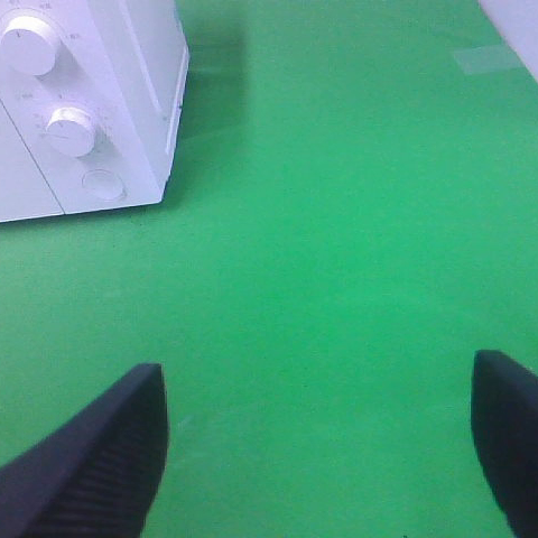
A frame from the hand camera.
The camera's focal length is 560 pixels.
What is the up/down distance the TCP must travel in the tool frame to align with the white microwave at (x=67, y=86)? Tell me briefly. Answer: About 3.4 cm up.
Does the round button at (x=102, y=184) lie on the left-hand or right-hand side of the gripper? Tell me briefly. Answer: That's left.
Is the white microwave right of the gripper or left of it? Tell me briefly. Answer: Left, that's it.
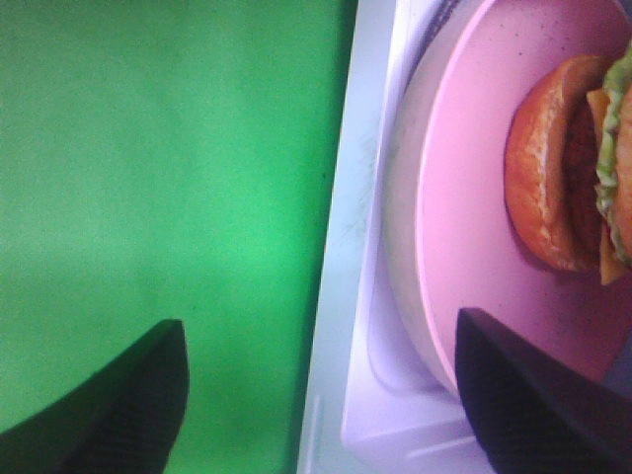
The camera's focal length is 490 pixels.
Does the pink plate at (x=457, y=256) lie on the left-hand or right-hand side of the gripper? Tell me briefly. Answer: That's right.
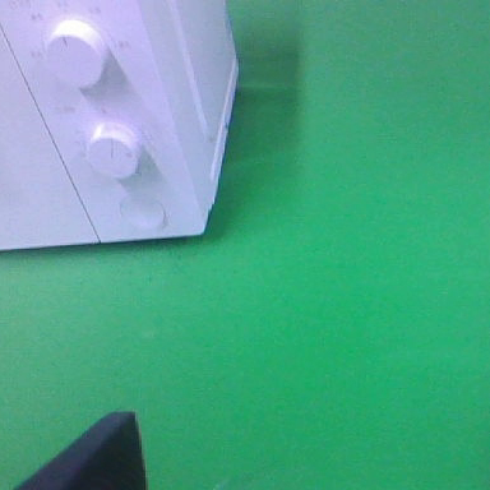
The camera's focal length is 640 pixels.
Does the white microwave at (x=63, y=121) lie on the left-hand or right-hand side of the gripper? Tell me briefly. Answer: That's left.
